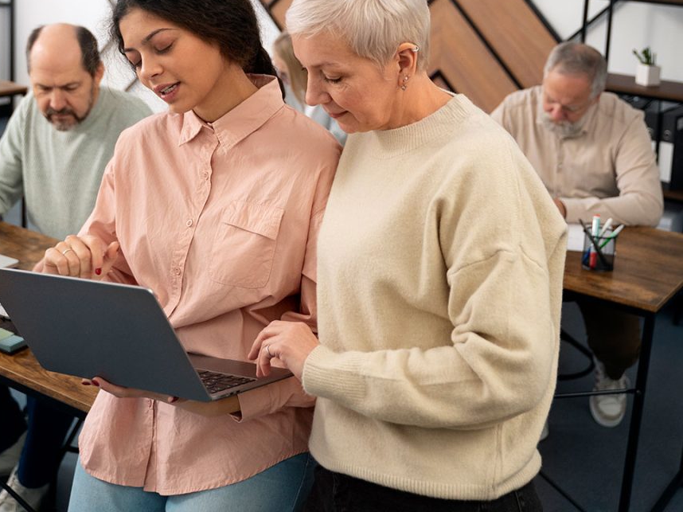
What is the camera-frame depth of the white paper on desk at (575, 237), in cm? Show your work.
Opposite edges: (576, 223), (575, 252)
Real size parallel to the image plane: about 8.2 cm
Size in the image = sqrt((576 - 575)^2 + (252 - 223)^2) = 29 px
Focal length: about 1010 px
Depth = focal length * real size / size in the image = 1010 * 8.2 / 29 = 285.6 cm
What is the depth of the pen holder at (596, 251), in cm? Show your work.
Opposite edges: (588, 229), (588, 269)
Real size parallel to the image plane: about 10.9 cm
Size in the image = 269 - 229 = 40 px
Depth = focal length * real size / size in the image = 1010 * 10.9 / 40 = 275.2 cm
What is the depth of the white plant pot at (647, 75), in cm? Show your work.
Opposite edges: (634, 75), (660, 75)
Real size parallel to the image plane: about 11.4 cm
Size in the image = 660 - 634 = 26 px
Depth = focal length * real size / size in the image = 1010 * 11.4 / 26 = 442.8 cm
